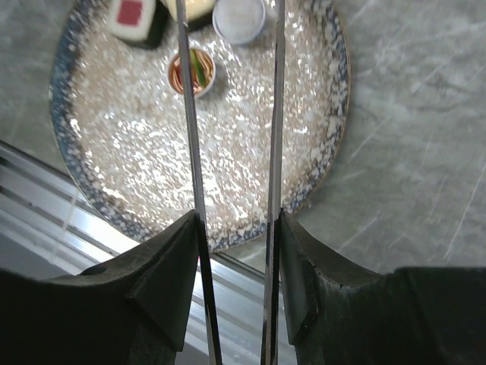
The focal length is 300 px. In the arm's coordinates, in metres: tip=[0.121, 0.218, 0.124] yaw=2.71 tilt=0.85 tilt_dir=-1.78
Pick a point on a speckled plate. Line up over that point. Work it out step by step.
Speckled plate: at (118, 115)
Spot straight below the gripper: (276, 196)
Gap right in the picture ≈ -0.148 m
Gap up in the picture ≈ 0.074 m
Picture right, in the arm's axes = (cos(yaw), sin(yaw)) = (cos(2.71), sin(2.71)) = (-0.908, 0.418)
Picture up, in the arm's axes = (-sin(yaw), cos(yaw)) = (-0.418, -0.908)
Move = gap right · picture right + gap up · picture up = -0.148 · (-0.908, 0.418) + 0.074 · (-0.418, -0.908) = (0.103, -0.129) m
Target = tip + move = (0.121, 0.218) + (0.103, -0.129) = (0.224, 0.089) m
Distance to move = √(0.103² + (-0.129)²) = 0.165 m
Lined up to begin with (within 0.02 m)? 0.165 ≥ 0.02, so no
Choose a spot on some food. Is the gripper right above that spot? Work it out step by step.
Food: at (137, 22)
Spot straight below the gripper: (276, 196)
Gap right in the picture ≈ -0.109 m
Gap up in the picture ≈ 0.144 m
Picture right, in the arm's axes = (cos(yaw), sin(yaw)) = (cos(2.71), sin(2.71)) = (-0.908, 0.418)
Picture up, in the arm's axes = (-sin(yaw), cos(yaw)) = (-0.418, -0.908)
Move = gap right · picture right + gap up · picture up = -0.109 · (-0.908, 0.418) + 0.144 · (-0.418, -0.908) = (0.039, -0.176) m
Target = tip + move = (0.121, 0.218) + (0.039, -0.176) = (0.160, 0.042) m
Distance to move = √(0.039² + (-0.176)²) = 0.180 m
Lined up (within 0.02 m)? 0.180 ≥ 0.02, so no
